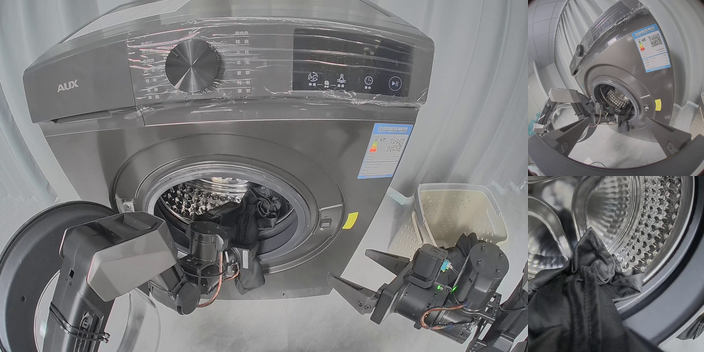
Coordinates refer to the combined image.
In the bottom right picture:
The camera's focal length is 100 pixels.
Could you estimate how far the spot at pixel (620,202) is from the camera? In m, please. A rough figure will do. 0.29 m
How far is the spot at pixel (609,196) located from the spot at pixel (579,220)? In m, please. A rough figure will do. 0.12 m
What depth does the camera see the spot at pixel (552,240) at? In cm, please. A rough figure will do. 24 cm
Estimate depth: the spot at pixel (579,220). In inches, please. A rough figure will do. 10 in
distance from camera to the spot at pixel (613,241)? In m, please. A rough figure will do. 0.34 m
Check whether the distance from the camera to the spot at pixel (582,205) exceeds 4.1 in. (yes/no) yes
